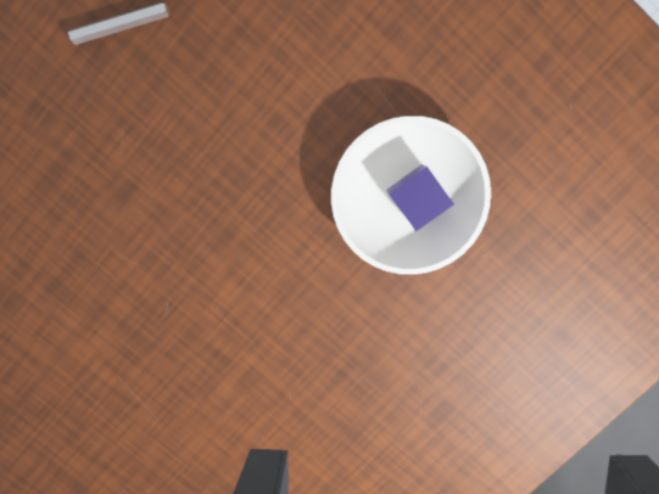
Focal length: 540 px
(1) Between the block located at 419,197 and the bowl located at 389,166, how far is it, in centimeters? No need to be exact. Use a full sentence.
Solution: The straight-line distance between the bowl located at 389,166 and the block located at 419,197 is 4 cm.
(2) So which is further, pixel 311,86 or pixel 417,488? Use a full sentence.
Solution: Between pixel 311,86 and pixel 417,488, the more distant from the lens is pixel 417,488.
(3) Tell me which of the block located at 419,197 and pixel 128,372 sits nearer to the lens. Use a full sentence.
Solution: Comparing the block located at 419,197 and pixel 128,372, the smaller distance from the camera belongs to the block located at 419,197.
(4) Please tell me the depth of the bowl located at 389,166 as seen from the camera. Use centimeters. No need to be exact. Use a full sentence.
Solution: The distance from the camera to the bowl located at 389,166 is 37 cm.
